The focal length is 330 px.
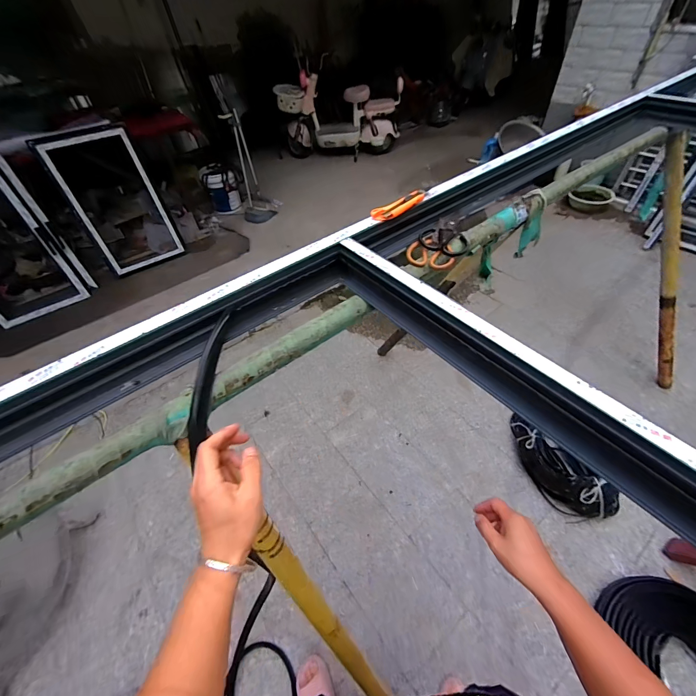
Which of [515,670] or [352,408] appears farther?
[352,408]

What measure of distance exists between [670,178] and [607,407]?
1605mm

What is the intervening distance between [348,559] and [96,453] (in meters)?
1.120

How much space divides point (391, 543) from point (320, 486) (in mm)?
372

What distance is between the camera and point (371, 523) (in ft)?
4.521

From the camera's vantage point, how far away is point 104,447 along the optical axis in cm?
48.4

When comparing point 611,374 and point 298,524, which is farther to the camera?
point 611,374

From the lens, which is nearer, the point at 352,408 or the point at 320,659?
the point at 320,659

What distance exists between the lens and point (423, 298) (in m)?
0.539

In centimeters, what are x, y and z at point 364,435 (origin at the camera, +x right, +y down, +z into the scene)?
(8.3, 43.1, 162.6)

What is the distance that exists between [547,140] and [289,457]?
5.029ft

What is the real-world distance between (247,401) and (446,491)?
106.8cm

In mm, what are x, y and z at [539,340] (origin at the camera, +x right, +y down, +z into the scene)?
(1211, -47, 2074)

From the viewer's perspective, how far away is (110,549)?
1377 mm

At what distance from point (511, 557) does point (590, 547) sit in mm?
1215

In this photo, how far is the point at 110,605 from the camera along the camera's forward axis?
1.220 m

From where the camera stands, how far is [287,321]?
218.9 centimetres

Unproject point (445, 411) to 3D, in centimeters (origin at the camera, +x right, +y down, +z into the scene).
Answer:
(49.9, 32.7, 168.4)

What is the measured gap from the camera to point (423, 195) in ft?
2.464

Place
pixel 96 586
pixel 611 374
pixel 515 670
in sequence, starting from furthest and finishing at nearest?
pixel 611 374 → pixel 96 586 → pixel 515 670

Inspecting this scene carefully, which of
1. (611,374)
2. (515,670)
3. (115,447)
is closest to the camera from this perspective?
(115,447)

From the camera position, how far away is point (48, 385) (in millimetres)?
484

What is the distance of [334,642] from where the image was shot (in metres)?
0.777
